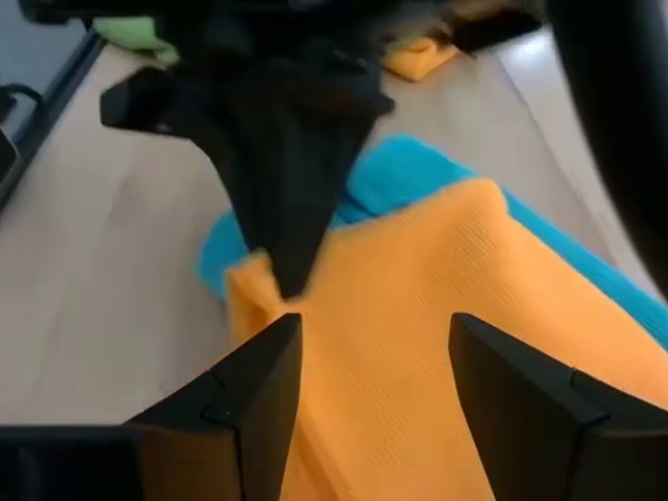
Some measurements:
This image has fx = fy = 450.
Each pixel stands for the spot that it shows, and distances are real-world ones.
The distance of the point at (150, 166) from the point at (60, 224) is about 6.1 centimeters.
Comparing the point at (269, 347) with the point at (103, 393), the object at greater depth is the point at (103, 393).
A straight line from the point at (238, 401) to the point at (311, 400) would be 11.2 centimeters long.
